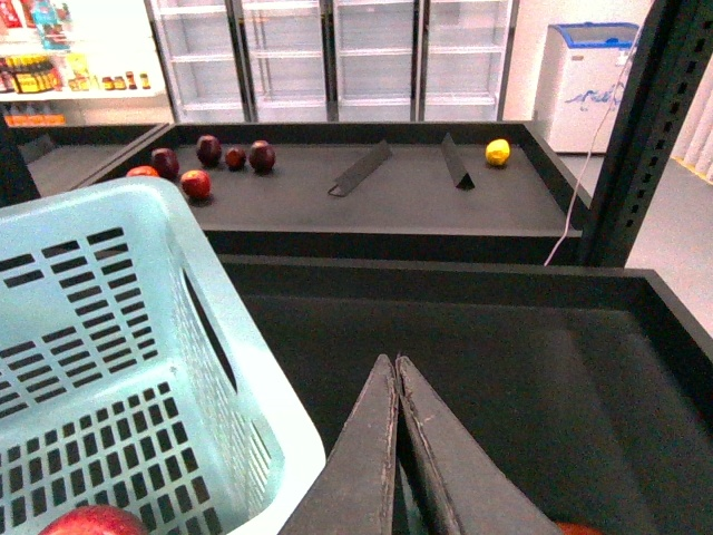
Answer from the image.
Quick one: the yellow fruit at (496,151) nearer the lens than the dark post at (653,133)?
no

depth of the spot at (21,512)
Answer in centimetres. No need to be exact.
34 cm

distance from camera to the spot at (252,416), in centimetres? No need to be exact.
22 cm

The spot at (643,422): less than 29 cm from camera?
no

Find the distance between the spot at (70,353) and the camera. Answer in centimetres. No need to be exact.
36 cm

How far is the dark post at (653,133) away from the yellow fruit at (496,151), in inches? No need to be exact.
25 in

